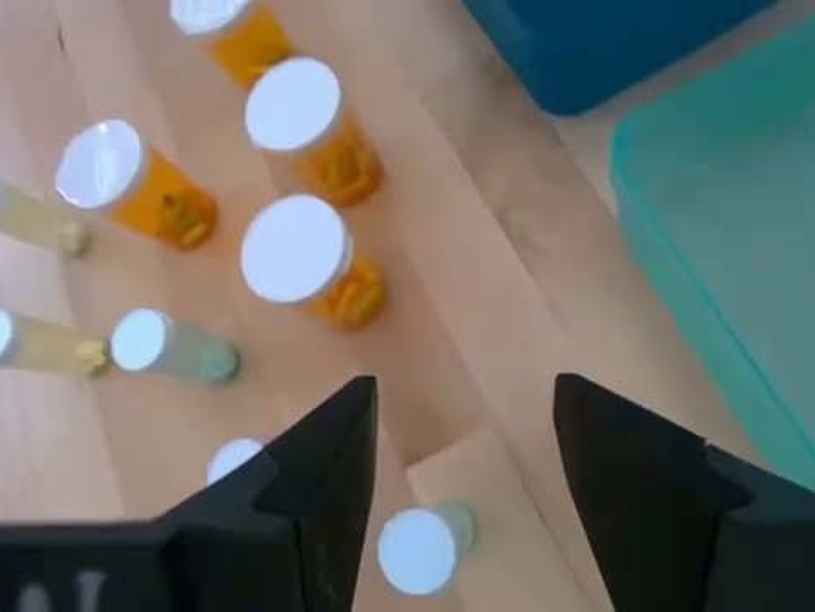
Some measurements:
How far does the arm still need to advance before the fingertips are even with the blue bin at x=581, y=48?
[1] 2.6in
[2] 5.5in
2
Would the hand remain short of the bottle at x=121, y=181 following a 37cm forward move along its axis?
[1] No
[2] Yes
1
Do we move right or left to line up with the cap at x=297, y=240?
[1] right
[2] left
2
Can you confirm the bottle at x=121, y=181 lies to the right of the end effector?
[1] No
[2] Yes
1
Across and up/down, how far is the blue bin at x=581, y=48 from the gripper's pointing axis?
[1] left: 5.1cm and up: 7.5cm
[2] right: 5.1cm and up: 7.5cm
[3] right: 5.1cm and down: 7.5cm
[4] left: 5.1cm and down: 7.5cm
2
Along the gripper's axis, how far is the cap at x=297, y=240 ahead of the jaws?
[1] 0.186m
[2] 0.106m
2
